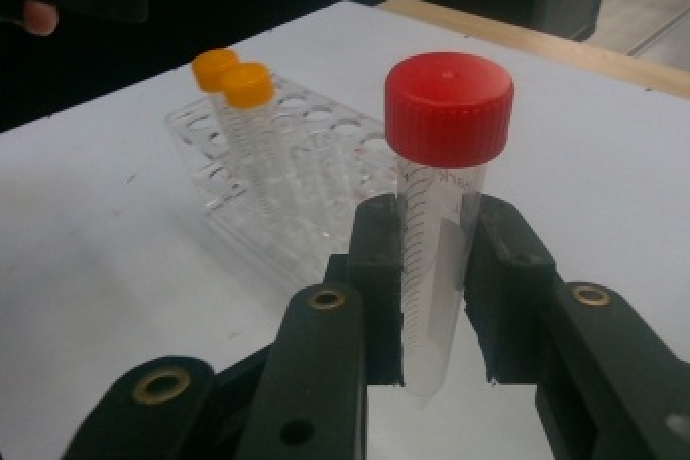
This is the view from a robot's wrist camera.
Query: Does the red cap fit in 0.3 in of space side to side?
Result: No
